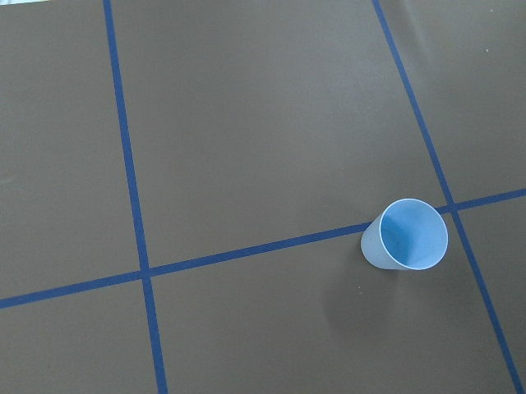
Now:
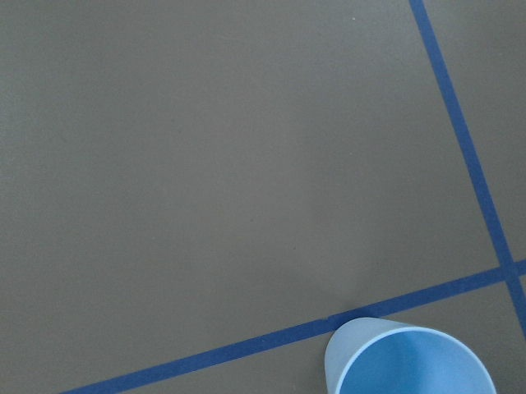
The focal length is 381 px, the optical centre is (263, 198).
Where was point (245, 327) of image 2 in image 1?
[318, 225]
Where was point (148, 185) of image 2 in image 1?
[267, 151]
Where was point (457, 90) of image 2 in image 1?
[424, 118]
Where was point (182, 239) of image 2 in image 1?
[285, 179]
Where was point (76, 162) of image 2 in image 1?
[230, 136]
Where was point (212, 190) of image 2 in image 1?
[301, 156]
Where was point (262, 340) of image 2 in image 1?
[327, 233]
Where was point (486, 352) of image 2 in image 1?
hidden
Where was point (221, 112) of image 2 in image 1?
[306, 118]
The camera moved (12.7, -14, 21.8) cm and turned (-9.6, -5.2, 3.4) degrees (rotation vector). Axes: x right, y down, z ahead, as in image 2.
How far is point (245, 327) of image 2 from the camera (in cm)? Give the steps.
Match in image 1: (318, 225)
Lens distortion: small
Corrected for the turn = (318, 225) rotated by (9.6, 5.2, -3.4) degrees = (354, 156)
Disparity in y = 156 − 327 = -171 px
Pixels from centre = 156 − 198 = -42 px
Depth = (focal length × move down − pixels from centre × move ahead) ÷ disparity = (381 × (-14) − (-42) × 21.8) ÷ (-171) = (-5334 − (-915.6)) ÷ (-171) = -4418.4 ÷ (-171) = 25.8 cm
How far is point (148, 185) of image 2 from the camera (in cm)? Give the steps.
Match in image 1: (267, 151)
Lens distortion: small
Corrected for the turn = (267, 151) rotated by (9.6, 5.2, -3.4) degrees = (298, 83)
Disparity in x = 298 − 148 = 150 px
Pixels from centre = 298 − 263 = 35 px
Depth = (focal length × move right − pixels from centre × move ahead) ÷ disparity = (381 × 12.7 − 35 × 21.8) ÷ 150 = (4838.7 − 763) ÷ 150 = 4075.7 ÷ 150 = 27.2 cm
